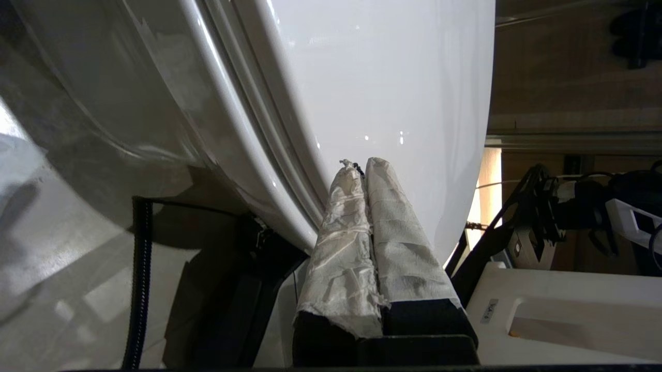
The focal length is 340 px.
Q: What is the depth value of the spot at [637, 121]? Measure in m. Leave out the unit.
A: 1.002
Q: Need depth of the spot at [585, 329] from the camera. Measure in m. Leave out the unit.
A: 0.370
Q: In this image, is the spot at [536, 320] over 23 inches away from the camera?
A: No
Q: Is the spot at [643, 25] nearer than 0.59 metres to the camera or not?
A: No
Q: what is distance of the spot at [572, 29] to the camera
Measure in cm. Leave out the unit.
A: 137.6
